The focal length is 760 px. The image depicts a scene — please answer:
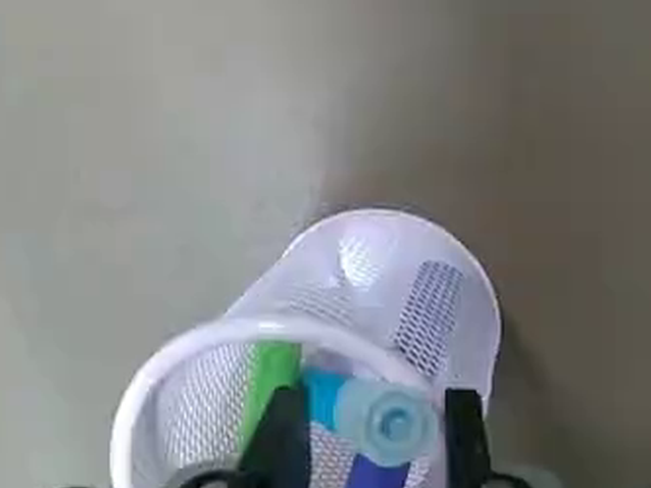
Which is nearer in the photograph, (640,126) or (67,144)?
(640,126)

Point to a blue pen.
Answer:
(367,475)

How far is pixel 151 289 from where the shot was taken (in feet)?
0.946

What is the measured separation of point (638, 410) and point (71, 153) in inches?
8.48

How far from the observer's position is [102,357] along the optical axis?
305 millimetres

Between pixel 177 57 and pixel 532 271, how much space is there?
0.449 ft

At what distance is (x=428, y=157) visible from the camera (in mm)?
242

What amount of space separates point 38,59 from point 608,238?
0.661ft

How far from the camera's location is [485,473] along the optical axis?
11.5 centimetres

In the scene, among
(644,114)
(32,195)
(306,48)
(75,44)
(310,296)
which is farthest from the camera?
(32,195)

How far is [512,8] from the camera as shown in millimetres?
219

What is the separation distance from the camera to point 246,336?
17.4 cm

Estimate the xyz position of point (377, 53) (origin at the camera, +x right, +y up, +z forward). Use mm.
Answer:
(16, 60, 236)

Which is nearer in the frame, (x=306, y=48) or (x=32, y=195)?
(x=306, y=48)

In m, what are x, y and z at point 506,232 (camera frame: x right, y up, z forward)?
(0.059, 0.004, 0.243)

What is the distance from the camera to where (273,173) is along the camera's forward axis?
0.260 m

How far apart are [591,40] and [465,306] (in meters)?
0.088

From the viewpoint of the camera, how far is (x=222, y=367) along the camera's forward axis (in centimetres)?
20.7
